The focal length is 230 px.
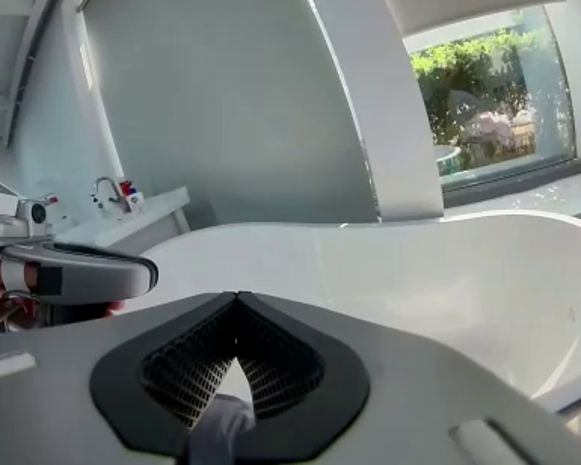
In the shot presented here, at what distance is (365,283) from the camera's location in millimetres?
816

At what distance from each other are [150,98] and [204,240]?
92.5 centimetres

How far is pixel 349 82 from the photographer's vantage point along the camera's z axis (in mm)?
594

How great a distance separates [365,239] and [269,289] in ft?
1.328

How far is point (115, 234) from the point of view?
662 millimetres

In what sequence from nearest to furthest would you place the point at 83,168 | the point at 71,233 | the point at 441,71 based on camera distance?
the point at 441,71 < the point at 71,233 < the point at 83,168

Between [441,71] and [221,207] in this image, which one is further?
[221,207]

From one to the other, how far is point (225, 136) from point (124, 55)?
3.109ft

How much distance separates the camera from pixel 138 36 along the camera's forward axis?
0.802 metres

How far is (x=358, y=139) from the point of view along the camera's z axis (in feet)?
2.688

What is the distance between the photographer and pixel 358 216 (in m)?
0.958

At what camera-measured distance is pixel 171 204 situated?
0.926 m

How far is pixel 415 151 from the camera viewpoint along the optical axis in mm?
637

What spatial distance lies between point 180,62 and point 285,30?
574 millimetres

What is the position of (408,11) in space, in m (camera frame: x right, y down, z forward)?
(0.454, -0.707, 0.530)

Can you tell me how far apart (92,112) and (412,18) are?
6.332 feet

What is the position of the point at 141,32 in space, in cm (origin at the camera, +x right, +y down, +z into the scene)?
(-81.6, -112.6, 78.4)

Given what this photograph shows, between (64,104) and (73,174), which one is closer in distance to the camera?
(64,104)

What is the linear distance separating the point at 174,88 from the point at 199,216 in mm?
738

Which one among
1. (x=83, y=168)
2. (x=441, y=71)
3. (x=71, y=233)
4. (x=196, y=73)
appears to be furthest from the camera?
(x=83, y=168)

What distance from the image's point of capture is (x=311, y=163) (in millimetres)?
913

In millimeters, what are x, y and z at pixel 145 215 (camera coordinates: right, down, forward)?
(-577, -51, 793)
